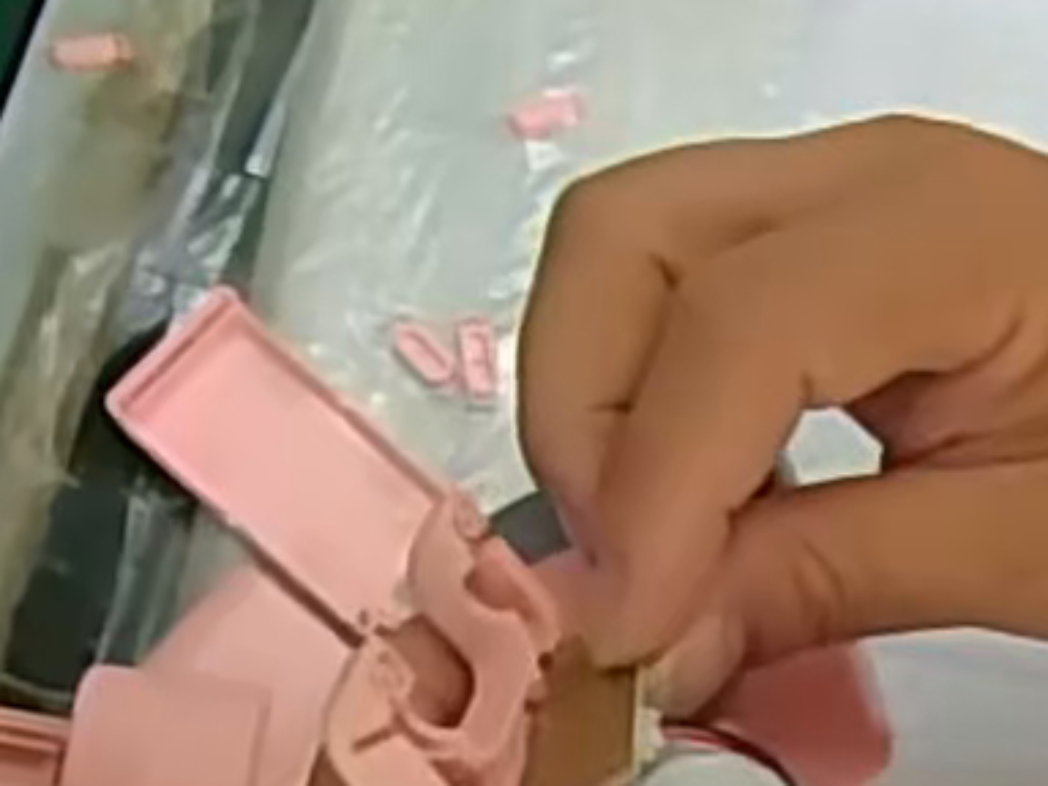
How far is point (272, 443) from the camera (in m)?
0.458
